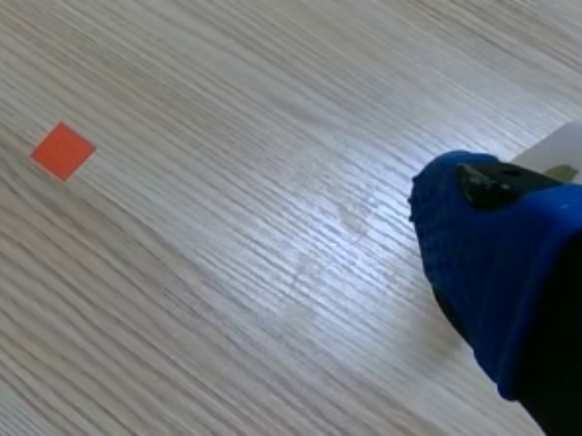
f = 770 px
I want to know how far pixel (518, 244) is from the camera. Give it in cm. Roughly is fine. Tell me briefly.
The camera is 9 cm from pixel (518, 244).

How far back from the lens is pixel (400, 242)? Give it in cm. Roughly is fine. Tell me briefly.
I'd estimate 33 cm.

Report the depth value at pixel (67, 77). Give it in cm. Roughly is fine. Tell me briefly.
Somewhere near 32 cm.

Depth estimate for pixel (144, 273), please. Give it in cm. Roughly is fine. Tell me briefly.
Somewhere near 30 cm.

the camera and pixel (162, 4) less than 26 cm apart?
no

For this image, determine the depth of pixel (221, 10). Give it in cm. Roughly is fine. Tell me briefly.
Approximately 35 cm.

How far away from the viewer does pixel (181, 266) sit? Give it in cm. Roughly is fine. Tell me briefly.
Somewhere near 31 cm.

